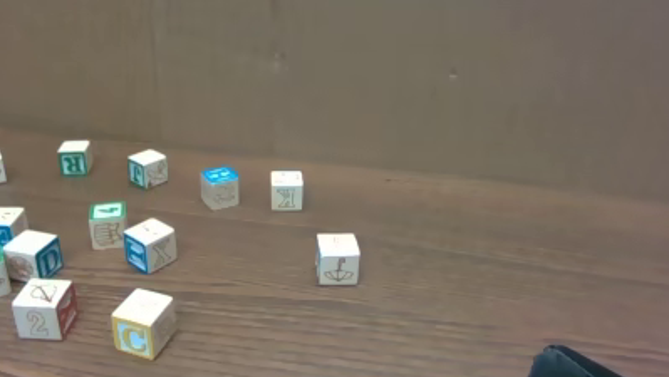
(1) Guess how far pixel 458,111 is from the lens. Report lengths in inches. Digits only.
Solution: 23.2
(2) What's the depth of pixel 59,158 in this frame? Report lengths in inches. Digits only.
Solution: 22.0
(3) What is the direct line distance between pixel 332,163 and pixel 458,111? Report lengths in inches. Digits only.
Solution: 6.0
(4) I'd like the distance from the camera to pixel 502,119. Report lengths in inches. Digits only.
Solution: 23.1
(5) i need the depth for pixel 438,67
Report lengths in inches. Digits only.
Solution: 22.6
